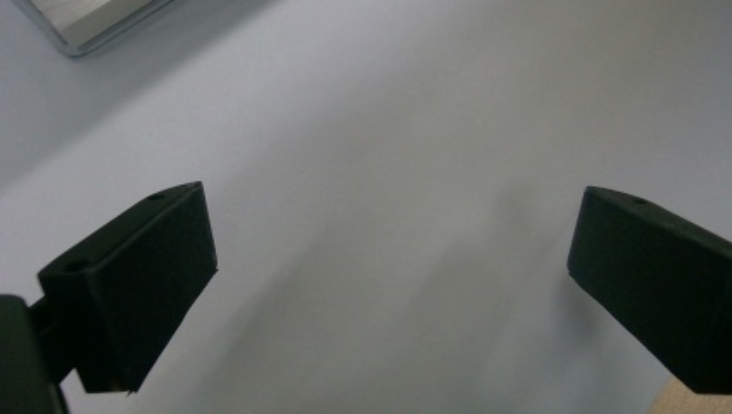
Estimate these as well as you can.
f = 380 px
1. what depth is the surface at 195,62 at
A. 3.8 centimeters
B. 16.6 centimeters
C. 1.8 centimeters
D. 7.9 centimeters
B
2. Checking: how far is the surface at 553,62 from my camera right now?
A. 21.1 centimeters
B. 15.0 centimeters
B
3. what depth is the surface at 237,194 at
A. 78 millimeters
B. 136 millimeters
B
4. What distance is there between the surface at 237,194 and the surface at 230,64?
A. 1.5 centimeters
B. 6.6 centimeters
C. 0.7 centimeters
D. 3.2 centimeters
B
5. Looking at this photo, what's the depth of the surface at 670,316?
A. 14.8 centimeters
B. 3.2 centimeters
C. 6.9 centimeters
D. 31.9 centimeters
C
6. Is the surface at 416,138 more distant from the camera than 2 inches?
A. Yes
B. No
A
